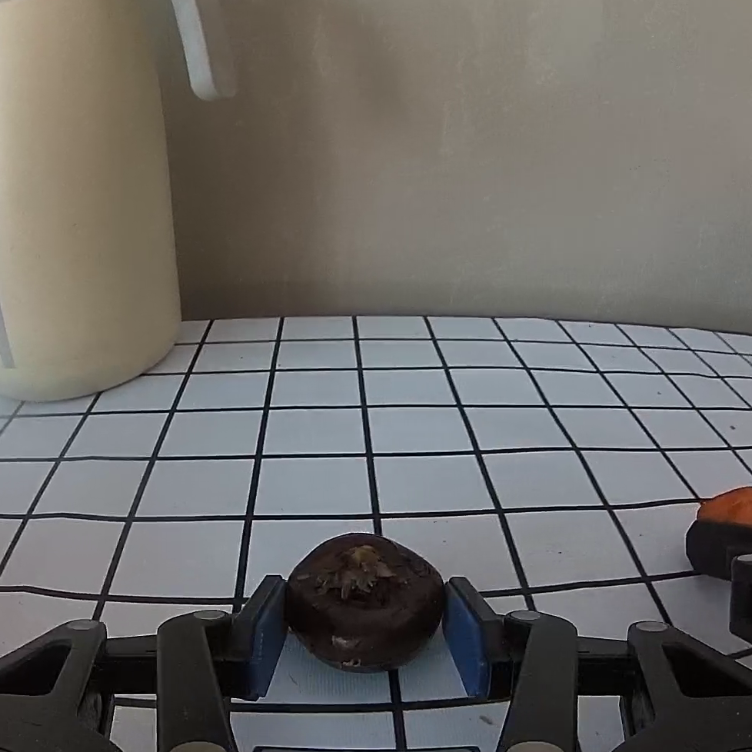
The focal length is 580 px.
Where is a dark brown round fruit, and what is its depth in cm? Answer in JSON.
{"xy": [365, 602], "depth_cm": 13.6}
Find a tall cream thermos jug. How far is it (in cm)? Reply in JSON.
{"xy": [53, 141], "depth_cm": 21.0}
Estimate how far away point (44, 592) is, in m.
0.174
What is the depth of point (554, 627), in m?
0.096
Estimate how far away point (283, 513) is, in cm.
21.6
